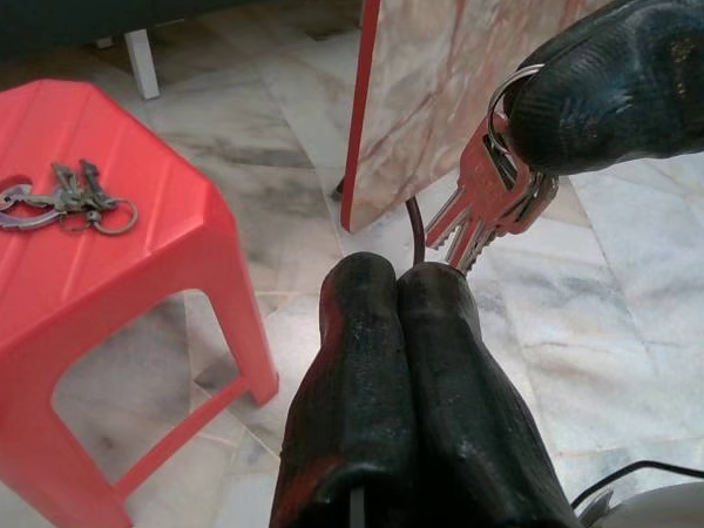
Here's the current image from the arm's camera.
**Question:** What's the additional depth of the spot at (522, 342) compared with the spot at (516, 403) (centimetres)?
**Answer:** 83.9 centimetres

**Question:** What's the additional depth of the spot at (657, 305) compared with the spot at (461, 26) (centimetres)?
**Answer:** 45.7 centimetres

**Question:** What's the additional depth of the spot at (654, 279) compared with the spot at (266, 453) (centimetres)?
**Answer:** 33.9 centimetres

**Question:** Length of the straight line joining the spot at (266, 453) and the spot at (522, 342) (centimetres)?
**Answer:** 50.8 centimetres

